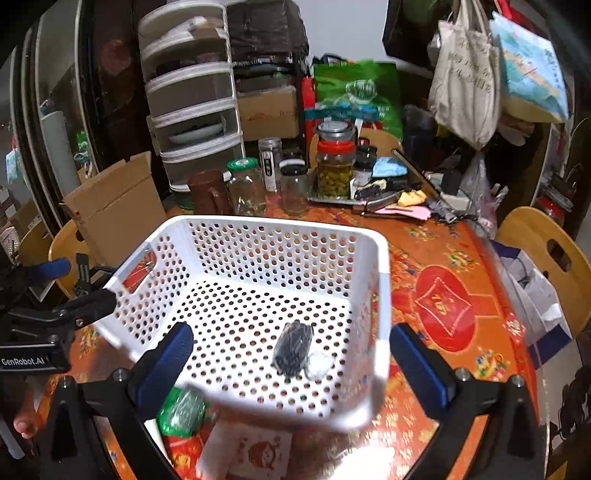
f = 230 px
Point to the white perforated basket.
(377, 299)
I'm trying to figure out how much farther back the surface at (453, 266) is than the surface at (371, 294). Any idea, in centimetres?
14 cm
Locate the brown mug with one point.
(208, 193)
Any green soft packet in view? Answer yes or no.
Yes
